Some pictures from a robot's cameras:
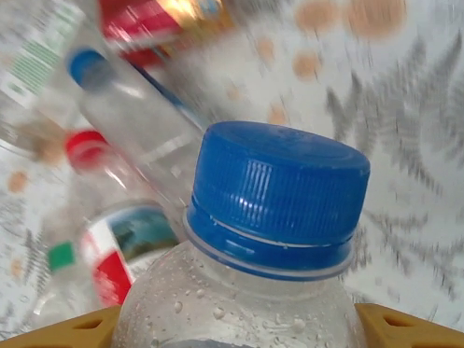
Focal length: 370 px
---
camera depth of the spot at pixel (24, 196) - 0.348 m.
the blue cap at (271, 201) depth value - 0.062 m.
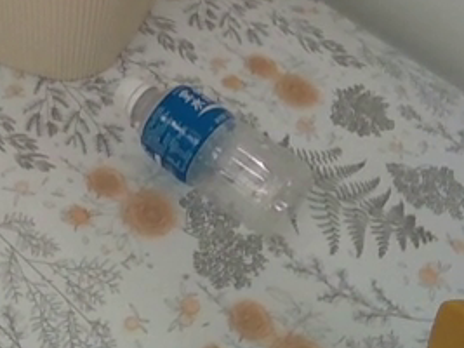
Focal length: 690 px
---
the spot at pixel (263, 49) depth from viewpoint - 0.657 m.
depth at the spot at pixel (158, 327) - 0.470 m.
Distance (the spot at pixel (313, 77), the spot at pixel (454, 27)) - 0.166 m.
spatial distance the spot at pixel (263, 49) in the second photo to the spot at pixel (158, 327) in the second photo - 0.300 m.
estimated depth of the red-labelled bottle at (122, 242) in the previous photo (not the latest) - 0.220 m.
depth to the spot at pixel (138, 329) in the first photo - 0.068 m.
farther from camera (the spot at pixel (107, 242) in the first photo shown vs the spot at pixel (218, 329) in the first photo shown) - The spot at pixel (107, 242) in the first photo shown.
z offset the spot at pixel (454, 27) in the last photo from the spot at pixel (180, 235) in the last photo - 0.190 m.
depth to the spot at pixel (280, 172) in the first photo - 0.061 m.
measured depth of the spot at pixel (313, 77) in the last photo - 0.648 m.
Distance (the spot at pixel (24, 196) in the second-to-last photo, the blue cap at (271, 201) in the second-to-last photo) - 0.350 m.
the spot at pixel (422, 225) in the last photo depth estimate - 0.572 m.
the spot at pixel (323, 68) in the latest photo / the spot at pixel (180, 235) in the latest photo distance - 0.240 m.
